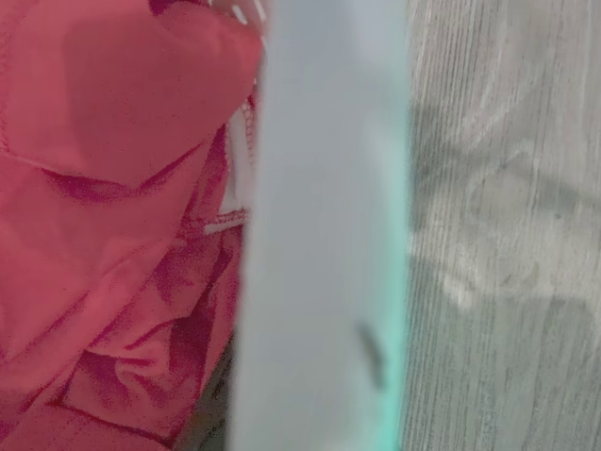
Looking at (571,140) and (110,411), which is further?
(571,140)

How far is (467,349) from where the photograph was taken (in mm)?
199

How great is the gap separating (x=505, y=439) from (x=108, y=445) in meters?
0.164

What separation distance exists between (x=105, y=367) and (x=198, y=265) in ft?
0.181

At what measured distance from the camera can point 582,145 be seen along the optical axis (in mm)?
195

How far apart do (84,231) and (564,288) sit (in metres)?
0.188

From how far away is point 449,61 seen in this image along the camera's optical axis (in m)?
0.197

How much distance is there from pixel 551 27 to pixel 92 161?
18.4 centimetres

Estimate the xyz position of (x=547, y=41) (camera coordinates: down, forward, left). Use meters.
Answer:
(-0.075, 0.195, -0.100)

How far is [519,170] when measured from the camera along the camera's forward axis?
19.7 centimetres

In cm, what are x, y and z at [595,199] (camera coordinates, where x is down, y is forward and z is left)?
(-1.1, 19.5, -12.1)

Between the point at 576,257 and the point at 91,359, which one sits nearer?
the point at 91,359

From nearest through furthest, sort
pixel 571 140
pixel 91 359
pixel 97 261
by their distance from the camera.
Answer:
1. pixel 97 261
2. pixel 91 359
3. pixel 571 140

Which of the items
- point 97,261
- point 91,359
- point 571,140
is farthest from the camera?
point 571,140

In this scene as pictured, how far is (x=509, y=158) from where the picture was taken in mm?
197

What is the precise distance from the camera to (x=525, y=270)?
0.647 feet

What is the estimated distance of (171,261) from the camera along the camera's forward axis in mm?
170

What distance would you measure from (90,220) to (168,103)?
49 mm

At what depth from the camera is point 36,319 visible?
0.501 ft

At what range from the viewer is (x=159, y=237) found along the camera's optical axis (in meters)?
0.154

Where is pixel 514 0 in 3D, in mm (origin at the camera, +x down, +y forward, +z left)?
(-92, 196, -87)

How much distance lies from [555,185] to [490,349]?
73 millimetres

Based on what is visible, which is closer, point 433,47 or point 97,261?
point 97,261
